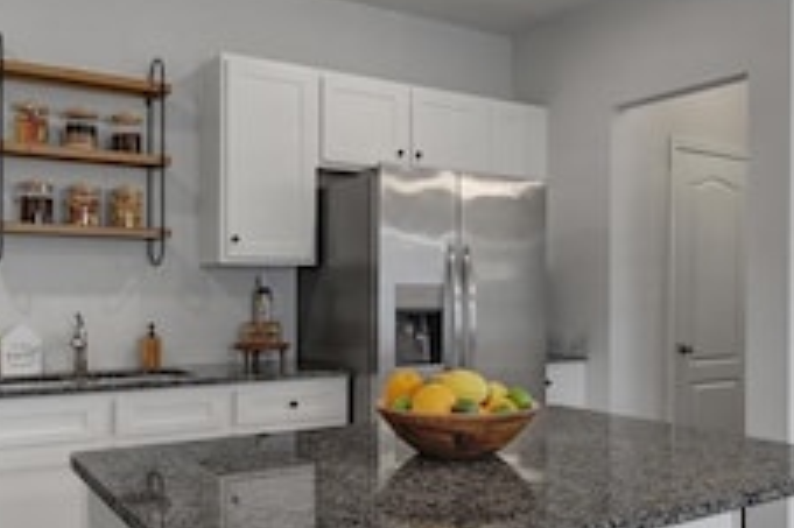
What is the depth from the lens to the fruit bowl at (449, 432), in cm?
160.2
